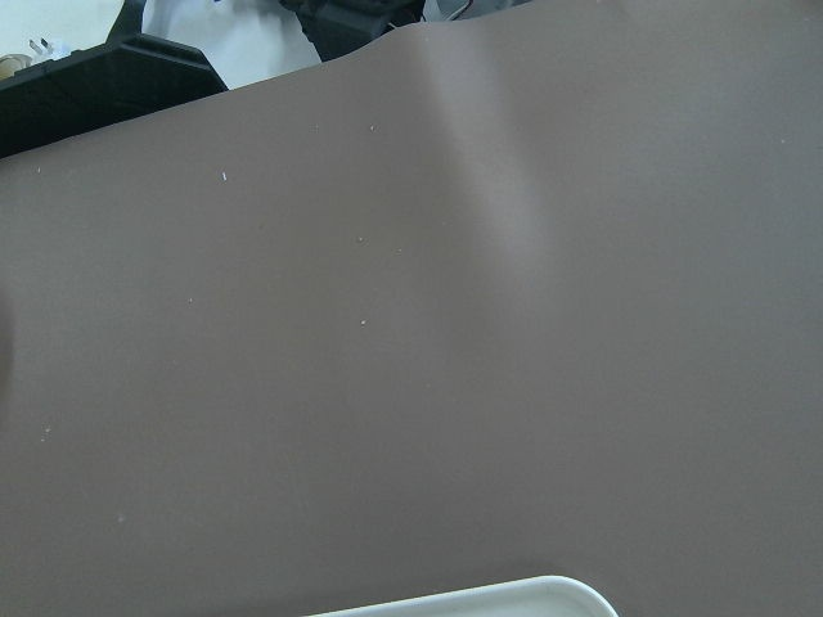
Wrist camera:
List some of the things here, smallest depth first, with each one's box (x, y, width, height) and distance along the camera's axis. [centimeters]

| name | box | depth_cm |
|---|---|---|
| black plastic part | [0, 33, 226, 124] | 45.9 |
| white power plug | [30, 39, 42, 25] | 58.8 |

